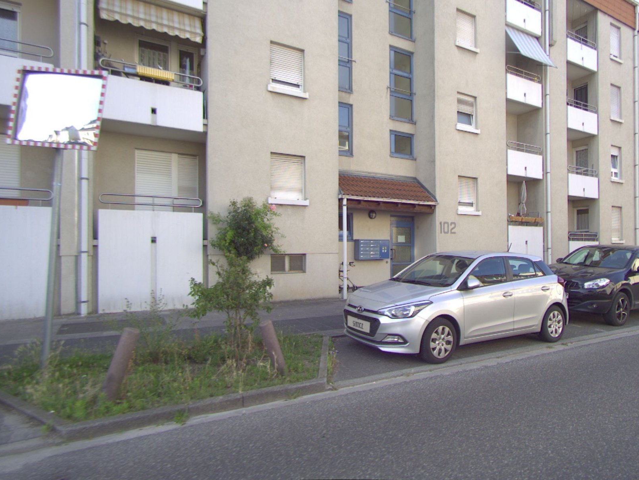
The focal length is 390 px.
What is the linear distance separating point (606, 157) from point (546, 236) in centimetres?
622

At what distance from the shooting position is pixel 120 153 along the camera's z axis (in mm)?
9755

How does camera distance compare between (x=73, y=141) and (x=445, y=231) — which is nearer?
(x=73, y=141)

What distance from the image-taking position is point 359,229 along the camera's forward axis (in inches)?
492

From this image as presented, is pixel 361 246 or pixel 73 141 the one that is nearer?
pixel 73 141

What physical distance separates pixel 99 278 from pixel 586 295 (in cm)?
994

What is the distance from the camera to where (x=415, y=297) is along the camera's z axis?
17.1 ft

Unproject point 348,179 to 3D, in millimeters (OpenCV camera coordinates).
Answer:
(896, -1759, 11869)

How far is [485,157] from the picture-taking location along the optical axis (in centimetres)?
1377

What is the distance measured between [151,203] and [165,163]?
3.41ft

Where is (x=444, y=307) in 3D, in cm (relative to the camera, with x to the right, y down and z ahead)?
(170, 87, 521)

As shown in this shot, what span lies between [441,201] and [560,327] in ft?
21.8

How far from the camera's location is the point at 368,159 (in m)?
12.7

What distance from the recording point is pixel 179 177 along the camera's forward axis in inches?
411

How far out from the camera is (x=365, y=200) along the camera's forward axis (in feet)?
39.6

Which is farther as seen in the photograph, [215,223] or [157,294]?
[215,223]

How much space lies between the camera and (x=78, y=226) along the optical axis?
8199 mm

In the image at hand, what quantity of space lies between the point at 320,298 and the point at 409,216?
4.82 metres

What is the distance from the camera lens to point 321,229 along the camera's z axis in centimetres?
1074

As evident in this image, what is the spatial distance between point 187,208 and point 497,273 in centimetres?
772

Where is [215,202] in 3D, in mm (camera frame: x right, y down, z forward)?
(-2444, -857, 9507)

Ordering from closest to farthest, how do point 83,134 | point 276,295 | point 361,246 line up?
point 83,134
point 276,295
point 361,246

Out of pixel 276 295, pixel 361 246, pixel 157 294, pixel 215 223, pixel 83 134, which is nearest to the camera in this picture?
pixel 83 134
